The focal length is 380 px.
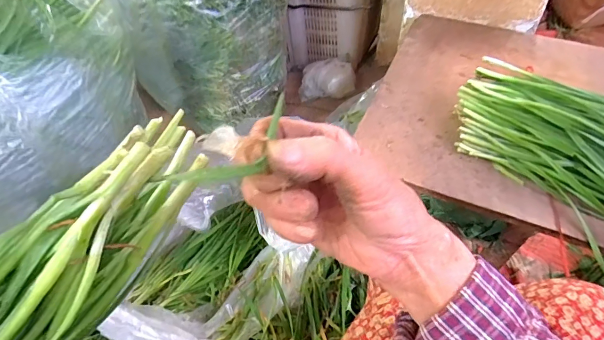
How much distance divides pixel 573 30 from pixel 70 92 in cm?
177.9

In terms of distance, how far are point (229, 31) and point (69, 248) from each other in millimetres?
764

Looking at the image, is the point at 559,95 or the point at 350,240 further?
the point at 559,95

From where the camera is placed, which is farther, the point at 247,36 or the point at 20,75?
the point at 247,36

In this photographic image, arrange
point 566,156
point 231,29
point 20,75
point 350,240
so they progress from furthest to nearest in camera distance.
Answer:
point 231,29, point 20,75, point 566,156, point 350,240

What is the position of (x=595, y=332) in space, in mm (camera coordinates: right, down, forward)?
(261, 145, 336)

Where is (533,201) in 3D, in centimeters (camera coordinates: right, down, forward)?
(30.6, 4.1, 49.9)

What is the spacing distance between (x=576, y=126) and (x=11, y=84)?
0.804m

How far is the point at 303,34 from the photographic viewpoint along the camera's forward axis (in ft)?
4.213

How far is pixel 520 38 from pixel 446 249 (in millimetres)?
695

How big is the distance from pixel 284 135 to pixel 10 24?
646 mm

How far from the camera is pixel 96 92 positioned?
2.294 feet

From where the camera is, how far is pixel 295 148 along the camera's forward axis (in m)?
0.168

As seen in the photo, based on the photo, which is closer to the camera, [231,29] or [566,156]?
[566,156]

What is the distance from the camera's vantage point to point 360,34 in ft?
4.195

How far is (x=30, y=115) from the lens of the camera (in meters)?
0.599

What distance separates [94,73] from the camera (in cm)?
68.7

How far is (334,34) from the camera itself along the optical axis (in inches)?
48.67

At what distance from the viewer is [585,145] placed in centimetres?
47.3

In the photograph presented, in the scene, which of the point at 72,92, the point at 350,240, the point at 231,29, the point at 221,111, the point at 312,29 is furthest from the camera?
the point at 312,29

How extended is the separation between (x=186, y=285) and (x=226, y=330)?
15.9cm

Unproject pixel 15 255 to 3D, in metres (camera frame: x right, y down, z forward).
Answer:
(-0.149, 0.044, 0.196)

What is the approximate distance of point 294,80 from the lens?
1385 mm
